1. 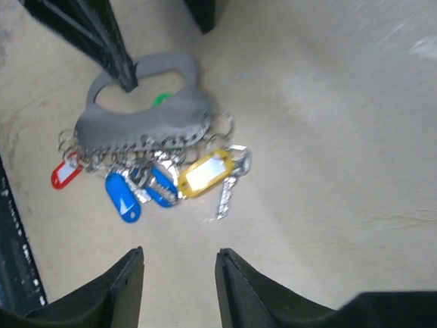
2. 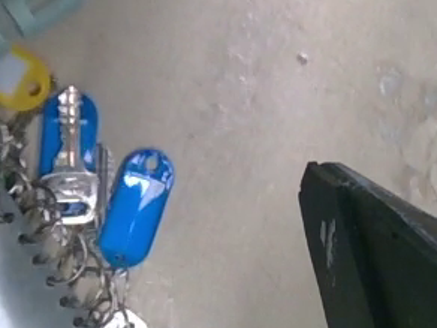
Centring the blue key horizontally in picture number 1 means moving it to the right.
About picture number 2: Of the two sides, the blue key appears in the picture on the left.
